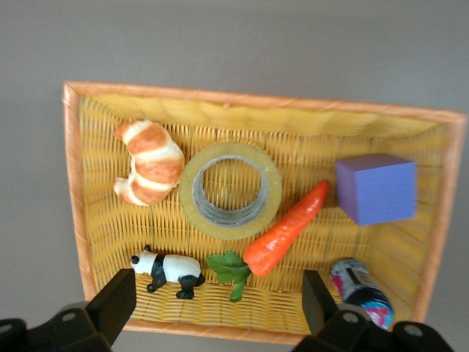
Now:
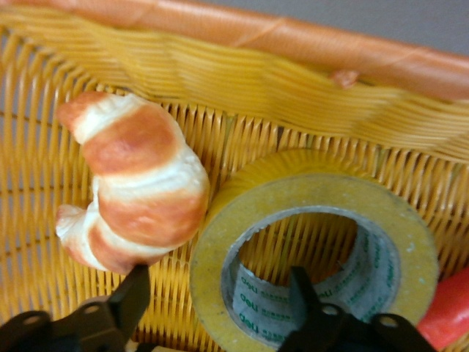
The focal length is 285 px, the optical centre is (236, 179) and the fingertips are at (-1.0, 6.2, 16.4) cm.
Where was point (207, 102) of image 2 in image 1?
[180, 122]
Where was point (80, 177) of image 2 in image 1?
[122, 165]
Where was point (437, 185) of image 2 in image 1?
[294, 148]
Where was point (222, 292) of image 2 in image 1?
[194, 201]
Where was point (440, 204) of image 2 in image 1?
[297, 157]
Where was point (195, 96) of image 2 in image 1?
[174, 120]
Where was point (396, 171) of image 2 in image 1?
[273, 143]
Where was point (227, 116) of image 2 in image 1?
[190, 127]
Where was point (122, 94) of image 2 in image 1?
[142, 120]
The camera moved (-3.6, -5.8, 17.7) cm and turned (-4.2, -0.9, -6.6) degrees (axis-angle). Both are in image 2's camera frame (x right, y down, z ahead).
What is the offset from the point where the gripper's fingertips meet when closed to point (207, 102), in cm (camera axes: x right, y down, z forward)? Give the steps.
Match in image 1: (180, 122)
Lens distortion: small, but there's too little parallax to triangulate reliably
Estimated depth ≈ 15.1 cm
Right of the camera = (x − centre x) × depth / focal length = (207 − 236) × 15.1 / 285 = -1.5 cm
Down from the camera = (y − centre y) × depth / focal length = (102 − 179) × 15.1 / 285 = -4.1 cm
From the fingertips = (right, down, depth) − fingertips = (-1.5, -4.1, 15.1) − (-1.0, 6.2, 16.4) = (-0.5, -10.3, -1.3) cm
Between the fingers? no
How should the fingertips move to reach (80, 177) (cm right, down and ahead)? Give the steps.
Match in image 1: (122, 165)
Lens distortion: small
With the camera's turn undone = (122, 165) rotated by (4.2, 0.9, 6.6) degrees = (130, 131)
Shift in x = 130 − 80 = 50 px
Pixels from centre = 130 − 236 = -106 px
Depth = (focal length × move right − pixels from centre × move ahead) / shift = (285 × (-3.6) − (-106) × 17.7) / 50 = (-1026 − (-1876.2)) / 50 = 850.2 / 50 = 17.0 cm
Right of the camera = (x − centre x) × depth / focal length = (80 − 236) × 17.0 / 285 = -9.3 cm
Down from the camera = (y − centre y) × depth / focal length = (177 − 179) × 17.0 / 285 = -0.1 cm
From the fingertips = (right, down, depth) − fingertips = (-9.3, -0.1, 17.0) − (-1.0, 6.2, 16.4) = (-8.3, -6.3, 0.6) cm
Between the fingers? no
